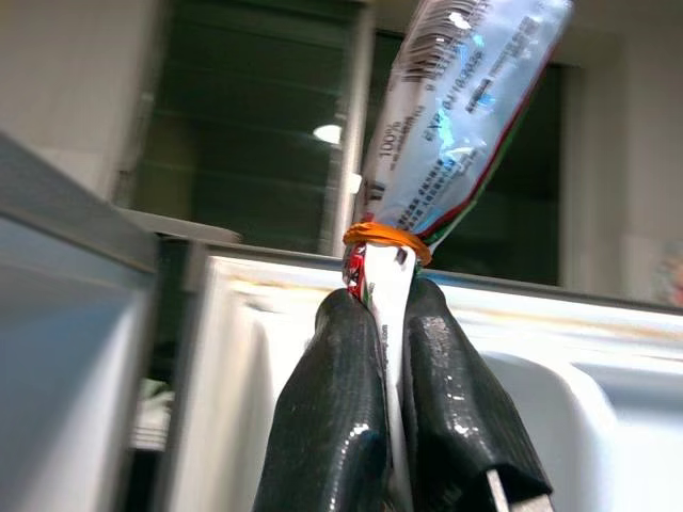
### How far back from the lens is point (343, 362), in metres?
Close to 0.065 metres.

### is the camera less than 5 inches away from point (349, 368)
Yes

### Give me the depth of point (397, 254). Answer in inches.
The camera is 3.3 inches from point (397, 254).

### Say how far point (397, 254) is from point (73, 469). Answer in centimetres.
They're about 23.8 centimetres apart.

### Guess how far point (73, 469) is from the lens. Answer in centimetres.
Looks like 22.8 centimetres.

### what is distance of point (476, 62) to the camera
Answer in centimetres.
It's 9.0 centimetres away.

